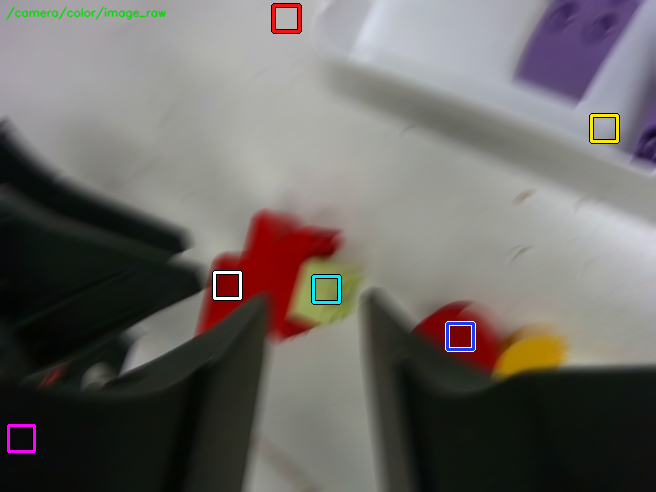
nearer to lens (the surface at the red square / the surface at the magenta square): the surface at the magenta square
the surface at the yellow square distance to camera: 179 mm
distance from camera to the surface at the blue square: 178 mm
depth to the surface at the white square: 234 mm
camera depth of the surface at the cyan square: 207 mm
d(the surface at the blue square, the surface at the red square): 217 mm
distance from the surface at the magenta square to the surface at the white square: 204 mm
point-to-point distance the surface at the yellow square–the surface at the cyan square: 148 mm
